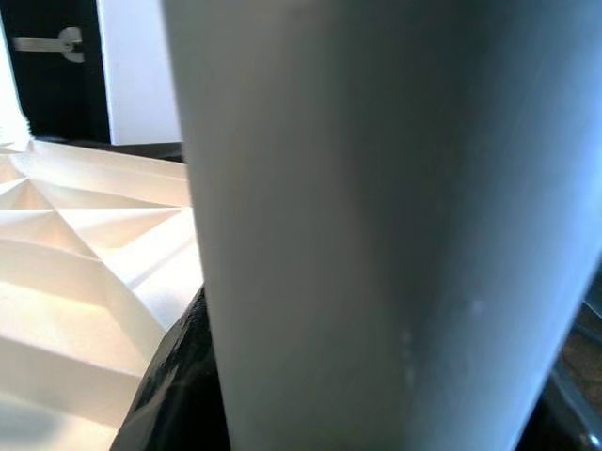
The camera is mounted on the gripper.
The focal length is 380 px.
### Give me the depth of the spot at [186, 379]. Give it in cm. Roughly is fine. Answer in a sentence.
From the lens, the spot at [186, 379] is about 6 centimeters away.

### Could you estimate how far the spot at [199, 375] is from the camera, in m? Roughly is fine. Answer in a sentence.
The spot at [199, 375] appears at a camera distance of 0.06 meters.

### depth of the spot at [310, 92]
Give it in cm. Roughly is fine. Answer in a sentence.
From the viewpoint of this photo, the spot at [310, 92] is 4 centimeters away.

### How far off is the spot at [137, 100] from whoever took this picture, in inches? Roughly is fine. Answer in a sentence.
In this image, the depth of the spot at [137, 100] is roughly 26 inches.

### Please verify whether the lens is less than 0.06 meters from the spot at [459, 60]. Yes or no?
Yes

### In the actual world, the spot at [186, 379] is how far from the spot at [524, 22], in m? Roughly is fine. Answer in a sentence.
Taking depth into account, the spot at [186, 379] and the spot at [524, 22] are 0.07 meters apart.

